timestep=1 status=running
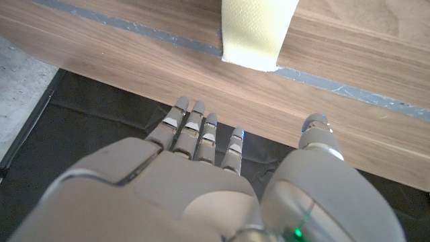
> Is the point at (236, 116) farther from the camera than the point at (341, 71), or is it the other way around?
The point at (236, 116) sits farther back.
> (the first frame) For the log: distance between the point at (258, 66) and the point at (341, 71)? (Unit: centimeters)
About 10.5 centimetres apart.
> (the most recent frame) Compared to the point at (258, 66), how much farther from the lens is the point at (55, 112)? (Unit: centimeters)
28.0 centimetres behind.
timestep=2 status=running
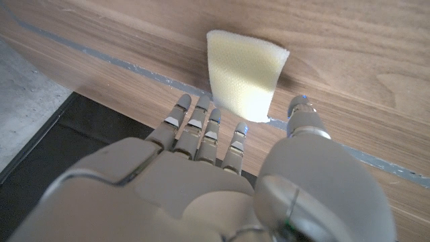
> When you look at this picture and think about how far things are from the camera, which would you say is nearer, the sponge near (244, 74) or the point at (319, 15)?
Pretty sure it's the point at (319, 15).
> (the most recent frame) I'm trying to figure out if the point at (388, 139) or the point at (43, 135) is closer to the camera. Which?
Looks like the point at (388, 139).
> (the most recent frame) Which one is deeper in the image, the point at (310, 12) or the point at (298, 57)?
It would be the point at (298, 57).
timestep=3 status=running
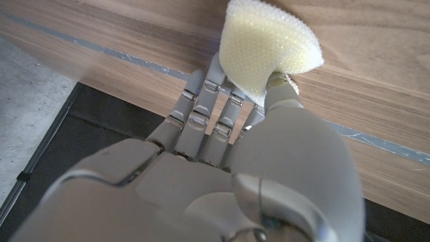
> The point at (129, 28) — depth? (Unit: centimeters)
I'd estimate 16.3 centimetres.
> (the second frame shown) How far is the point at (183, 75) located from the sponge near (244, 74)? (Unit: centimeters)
Estimated: 10.4 centimetres.
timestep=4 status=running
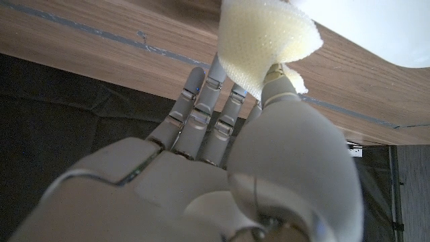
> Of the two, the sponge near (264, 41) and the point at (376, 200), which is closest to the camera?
The sponge near (264, 41), it seems.
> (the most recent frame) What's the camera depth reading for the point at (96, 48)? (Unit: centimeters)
The depth is 30.0 centimetres.
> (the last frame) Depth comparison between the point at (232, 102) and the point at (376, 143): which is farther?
It's the point at (376, 143).
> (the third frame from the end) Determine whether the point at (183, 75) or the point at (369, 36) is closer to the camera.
The point at (369, 36).
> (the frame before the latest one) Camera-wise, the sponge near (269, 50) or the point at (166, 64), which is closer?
The sponge near (269, 50) is closer.
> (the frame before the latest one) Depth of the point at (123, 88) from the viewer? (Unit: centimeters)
Maybe 38.2 centimetres.
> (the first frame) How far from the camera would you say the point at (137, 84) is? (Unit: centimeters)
About 42.8 centimetres.
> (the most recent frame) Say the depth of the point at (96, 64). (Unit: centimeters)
It's roughly 36.9 centimetres from the lens.
